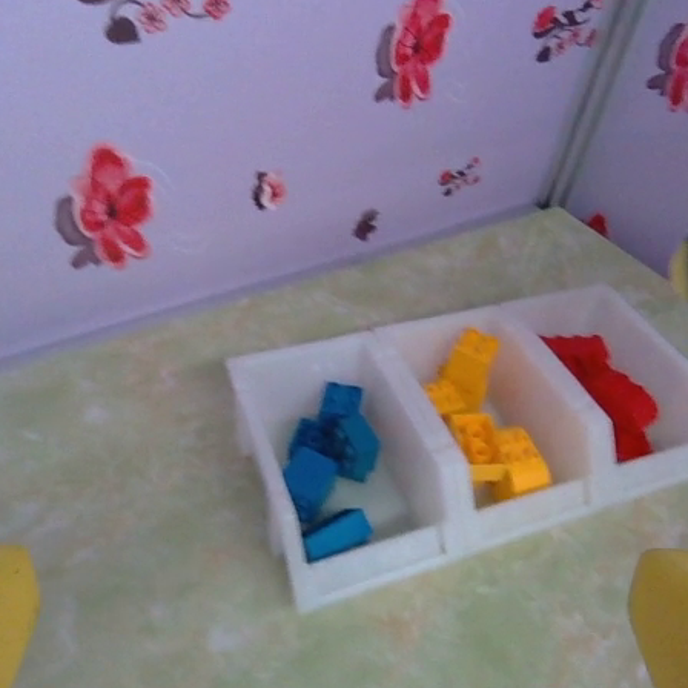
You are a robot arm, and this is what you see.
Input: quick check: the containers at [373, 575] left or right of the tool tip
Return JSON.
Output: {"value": "right"}
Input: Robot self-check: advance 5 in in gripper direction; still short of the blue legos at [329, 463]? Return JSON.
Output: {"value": true}
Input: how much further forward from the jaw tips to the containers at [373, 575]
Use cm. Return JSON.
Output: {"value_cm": 20.2}
